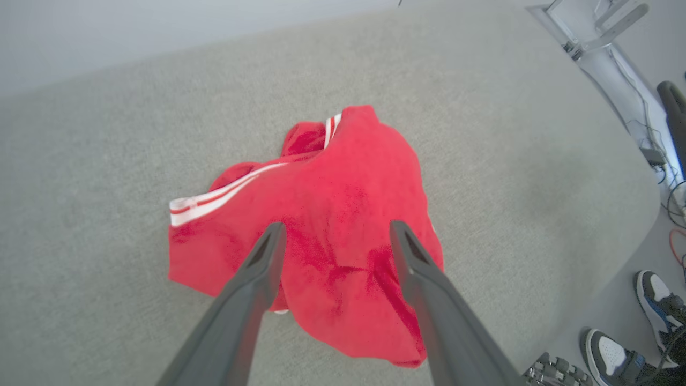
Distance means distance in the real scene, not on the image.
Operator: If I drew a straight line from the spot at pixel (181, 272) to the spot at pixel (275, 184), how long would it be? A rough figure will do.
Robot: 91mm.
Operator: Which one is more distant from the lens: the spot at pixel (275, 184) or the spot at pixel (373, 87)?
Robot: The spot at pixel (373, 87).
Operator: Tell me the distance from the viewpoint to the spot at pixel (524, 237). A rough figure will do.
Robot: 295mm.
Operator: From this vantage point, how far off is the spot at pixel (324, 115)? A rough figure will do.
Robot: 284mm.
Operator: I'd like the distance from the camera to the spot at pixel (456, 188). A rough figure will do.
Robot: 290mm.
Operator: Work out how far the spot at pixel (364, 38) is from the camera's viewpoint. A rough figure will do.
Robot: 353mm.
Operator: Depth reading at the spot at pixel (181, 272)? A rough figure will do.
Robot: 184mm.
